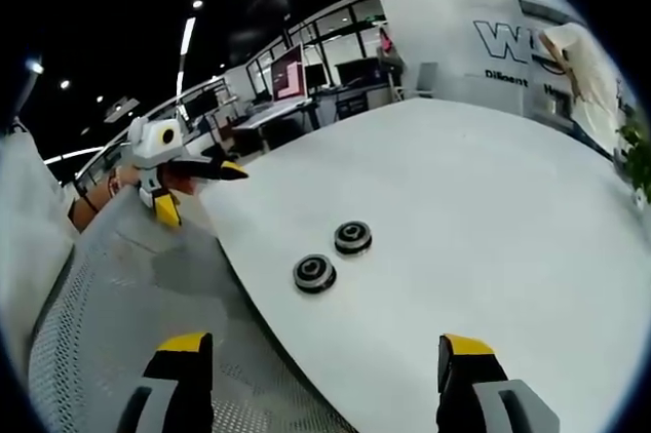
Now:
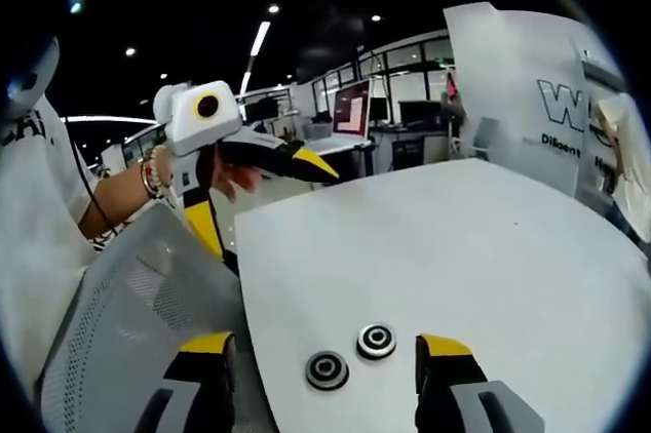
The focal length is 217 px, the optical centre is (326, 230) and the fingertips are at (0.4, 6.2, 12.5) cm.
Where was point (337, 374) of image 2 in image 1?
[323, 272]
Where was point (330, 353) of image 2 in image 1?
[312, 256]
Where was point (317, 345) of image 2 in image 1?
[298, 255]
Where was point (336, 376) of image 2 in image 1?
[322, 273]
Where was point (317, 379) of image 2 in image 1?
[305, 280]
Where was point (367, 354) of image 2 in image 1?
[345, 249]
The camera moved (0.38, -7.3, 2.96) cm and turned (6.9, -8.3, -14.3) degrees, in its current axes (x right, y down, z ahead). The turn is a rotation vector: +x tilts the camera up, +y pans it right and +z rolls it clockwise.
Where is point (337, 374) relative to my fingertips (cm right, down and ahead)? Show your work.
In image 1: (323, 272)
Lens distortion: too large to triangulate
Depth ~ 17.7 cm
Right of the camera ~ 1.1 cm
Down from the camera ~ 14.0 cm
From the fingertips = (right, down, depth) - fingertips = (1.1, 14.0, 17.7) - (0.4, 6.2, 12.5) = (0.7, 7.8, 5.2) cm
Is that point where the fingertips would close? no
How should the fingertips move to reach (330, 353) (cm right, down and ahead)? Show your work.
In image 1: (312, 256)
Lens distortion: too large to triangulate
Depth ~ 20.0 cm
Right of the camera ~ 0.4 cm
Down from the camera ~ 12.8 cm
From the fingertips = (right, down, depth) - fingertips = (0.4, 12.8, 20.0) - (0.4, 6.2, 12.5) = (0.0, 6.6, 7.5) cm
Is that point where the fingertips would close? no
